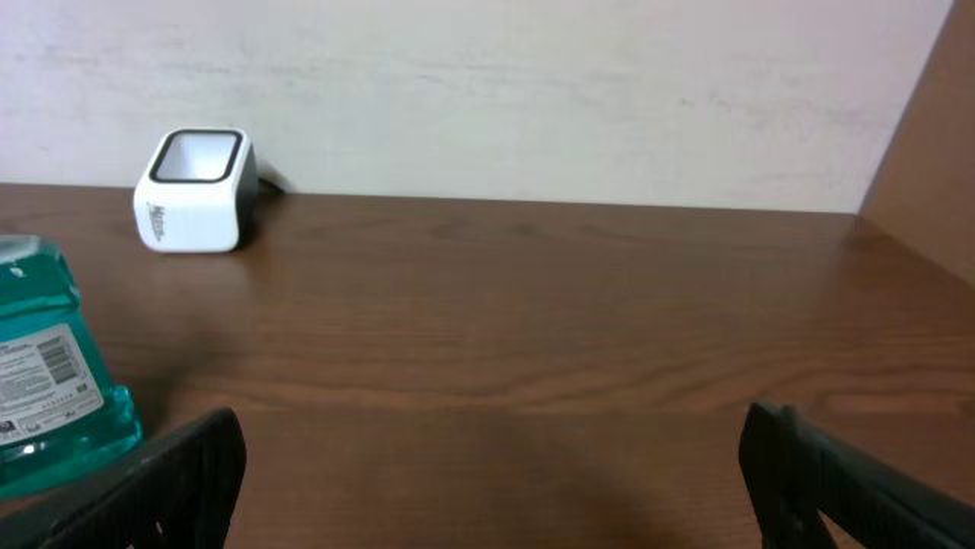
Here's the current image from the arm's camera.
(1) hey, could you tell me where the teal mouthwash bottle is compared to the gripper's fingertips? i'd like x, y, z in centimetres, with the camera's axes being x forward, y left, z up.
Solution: (14.9, 20.6, -3.9)
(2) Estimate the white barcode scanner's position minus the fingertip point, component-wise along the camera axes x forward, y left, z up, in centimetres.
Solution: (34.7, 26.0, 10.1)
